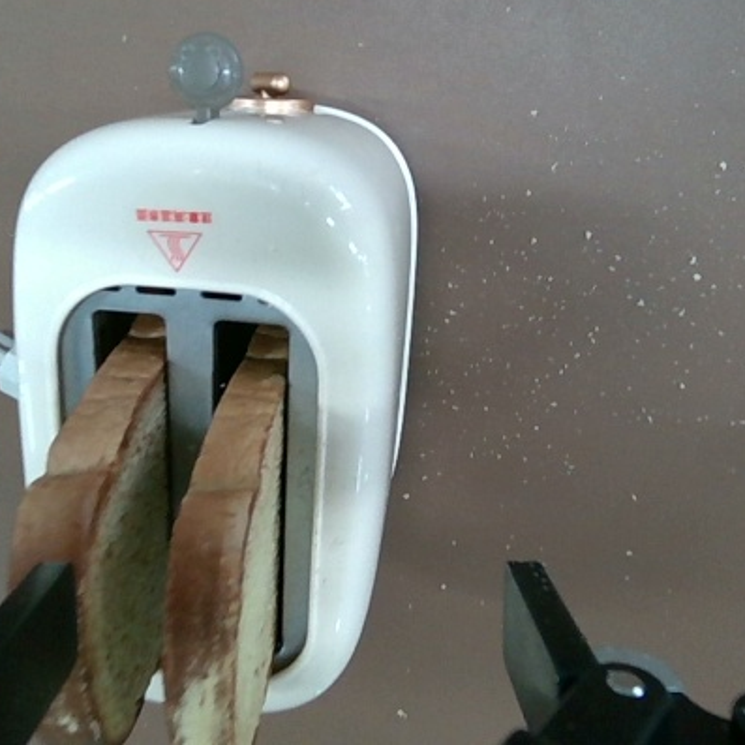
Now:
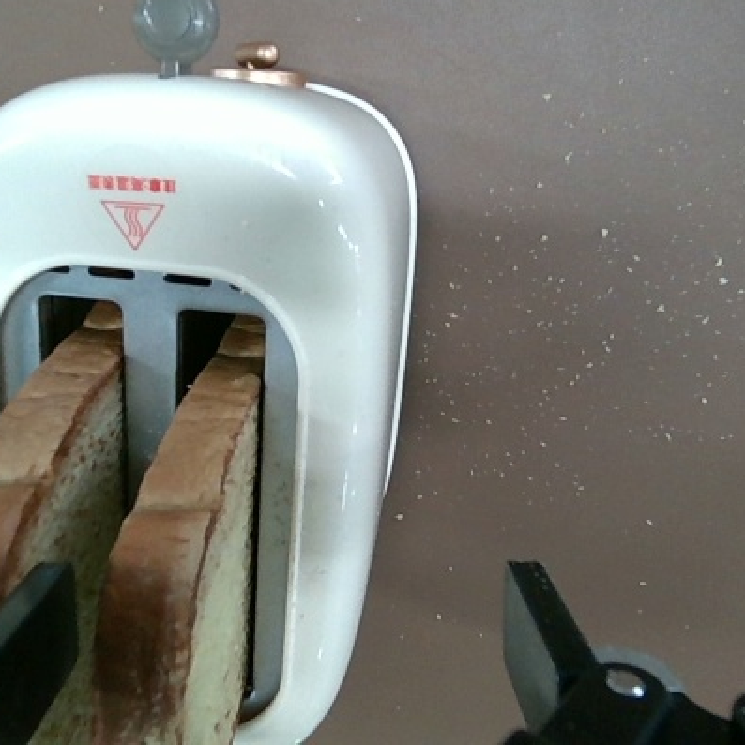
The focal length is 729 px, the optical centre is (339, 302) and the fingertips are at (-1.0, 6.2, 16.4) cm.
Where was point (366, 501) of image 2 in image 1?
[377, 483]
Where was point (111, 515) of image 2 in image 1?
[159, 497]
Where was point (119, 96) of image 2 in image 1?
[160, 141]
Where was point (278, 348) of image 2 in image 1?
[300, 352]
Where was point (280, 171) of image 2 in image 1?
[300, 202]
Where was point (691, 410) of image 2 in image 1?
[670, 394]
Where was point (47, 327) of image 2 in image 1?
[99, 336]
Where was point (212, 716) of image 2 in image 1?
[253, 663]
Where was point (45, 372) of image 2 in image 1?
[103, 377]
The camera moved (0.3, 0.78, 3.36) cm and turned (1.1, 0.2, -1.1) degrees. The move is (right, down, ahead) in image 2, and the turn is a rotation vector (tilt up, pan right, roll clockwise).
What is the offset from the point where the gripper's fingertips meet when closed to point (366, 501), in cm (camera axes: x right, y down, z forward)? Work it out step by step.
Match in image 1: (377, 483)
Lens distortion: small
With the camera's turn undone = (377, 483) rotated by (-1.1, -0.2, 1.1) degrees = (371, 499)
Shift in x = 371 - 366 = 5 px, too small to triangulate
Estimated depth: about 21.5 cm
Right of the camera = (x - centre x) * depth / focal length = (366 - 339) * 21.5 / 729 = 0.8 cm
Down from the camera = (y - centre y) * depth / focal length = (501 - 302) * 21.5 / 729 = 5.9 cm
From the fingertips = (right, down, depth) - fingertips = (0.8, 5.9, 21.5) - (-1.0, 6.2, 16.4) = (1.8, -0.3, 5.1) cm
Would the fingertips close on that exact spot? no
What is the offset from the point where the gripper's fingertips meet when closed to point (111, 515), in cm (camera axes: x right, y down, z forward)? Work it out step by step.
Match in image 1: (159, 497)
Lens distortion: small
With the camera's turn undone = (159, 497) rotated by (-1.1, -0.2, 1.1) degrees = (151, 509)
Shift in x = 151 - 111 = 40 px
Pixels from centre = 151 - 339 = -188 px
Depth = (focal length * move right - pixels from centre * move ahead) / shift = (729 * 0.3 - (-188) * 3.36) / 40 = (218.7 - (-631.68)) / 40 = 850.38 / 40 = 21.3 cm
Right of the camera = (x - centre x) * depth / focal length = (111 - 339) * 21.3 / 729 = -6.7 cm
Down from the camera = (y - centre y) * depth / focal length = (515 - 302) * 21.3 / 729 = 6.2 cm
From the fingertips = (right, down, depth) - fingertips = (-6.7, 6.2, 21.3) - (-1.0, 6.2, 16.4) = (-5.7, 0.0, 4.9) cm
Would the fingertips close on that exact spot? no
